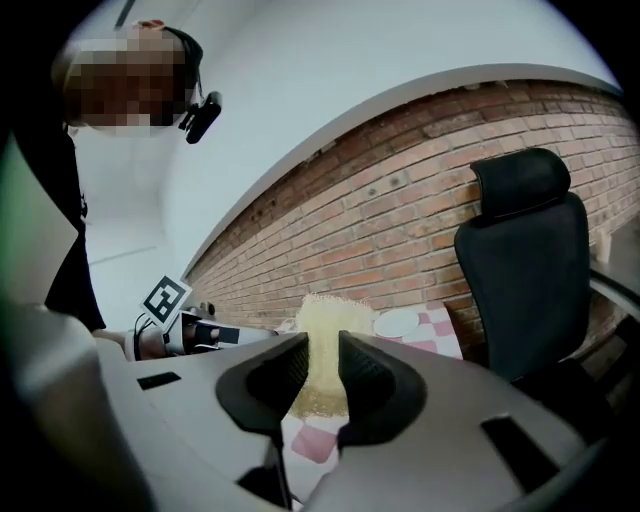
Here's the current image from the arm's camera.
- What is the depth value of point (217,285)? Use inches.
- 53.3 in
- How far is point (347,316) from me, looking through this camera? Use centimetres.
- 13.1 cm
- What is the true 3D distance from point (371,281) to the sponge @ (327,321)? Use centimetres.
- 50.8 cm
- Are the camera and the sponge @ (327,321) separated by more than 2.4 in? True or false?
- True
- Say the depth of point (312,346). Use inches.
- 4.4 in
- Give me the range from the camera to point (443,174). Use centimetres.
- 38.4 cm
